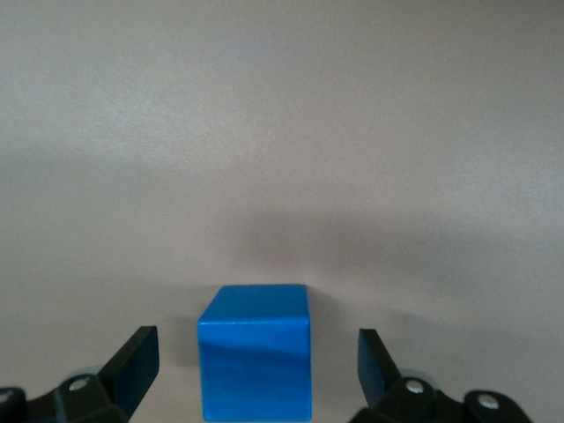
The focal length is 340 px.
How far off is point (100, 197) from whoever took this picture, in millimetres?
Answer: Roughly 188 millimetres from the viewpoint.
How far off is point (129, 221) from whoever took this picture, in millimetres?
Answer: Roughly 188 millimetres from the viewpoint.
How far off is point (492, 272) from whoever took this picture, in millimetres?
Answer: Roughly 185 millimetres from the viewpoint.
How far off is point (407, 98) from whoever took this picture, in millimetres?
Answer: Roughly 178 millimetres from the viewpoint.
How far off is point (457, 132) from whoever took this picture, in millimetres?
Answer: Roughly 179 millimetres from the viewpoint.
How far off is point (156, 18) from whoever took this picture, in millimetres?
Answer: Roughly 177 millimetres from the viewpoint.
